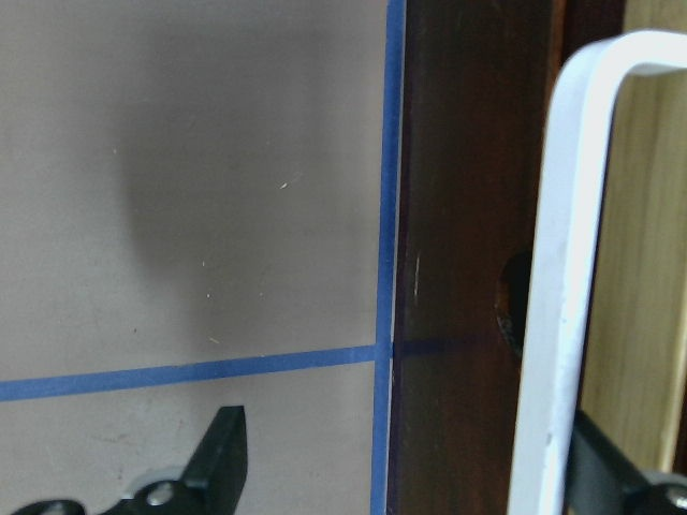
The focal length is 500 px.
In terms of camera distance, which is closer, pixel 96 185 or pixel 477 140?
pixel 477 140

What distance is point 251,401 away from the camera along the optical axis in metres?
0.280

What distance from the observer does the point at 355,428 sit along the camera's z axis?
0.303 m

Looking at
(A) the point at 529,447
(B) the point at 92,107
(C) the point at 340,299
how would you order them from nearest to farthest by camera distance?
(A) the point at 529,447
(B) the point at 92,107
(C) the point at 340,299

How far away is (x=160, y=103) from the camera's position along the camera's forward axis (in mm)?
237

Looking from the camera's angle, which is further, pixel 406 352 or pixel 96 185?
pixel 406 352

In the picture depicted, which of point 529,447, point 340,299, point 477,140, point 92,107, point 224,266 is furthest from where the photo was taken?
point 340,299

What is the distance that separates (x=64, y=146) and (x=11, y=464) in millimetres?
159

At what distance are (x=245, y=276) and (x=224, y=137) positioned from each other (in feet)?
0.235

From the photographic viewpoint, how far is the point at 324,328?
285mm

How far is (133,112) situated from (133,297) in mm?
90

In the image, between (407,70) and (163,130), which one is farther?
(407,70)

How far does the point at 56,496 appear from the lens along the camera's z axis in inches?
10.10

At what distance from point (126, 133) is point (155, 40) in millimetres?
45

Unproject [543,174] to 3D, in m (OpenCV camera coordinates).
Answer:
(0.048, -0.021, 0.125)

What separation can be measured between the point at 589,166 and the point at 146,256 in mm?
206

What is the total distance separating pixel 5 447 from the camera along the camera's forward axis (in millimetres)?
245

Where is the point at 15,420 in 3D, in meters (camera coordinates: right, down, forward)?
(-0.164, 0.080, 0.244)

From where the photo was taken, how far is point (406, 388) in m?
0.282

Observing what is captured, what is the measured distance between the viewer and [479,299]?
0.694ft

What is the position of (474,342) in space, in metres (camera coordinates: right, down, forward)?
(0.053, 0.037, 0.215)

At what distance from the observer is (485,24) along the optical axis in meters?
0.198

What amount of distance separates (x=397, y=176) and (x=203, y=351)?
0.463 ft
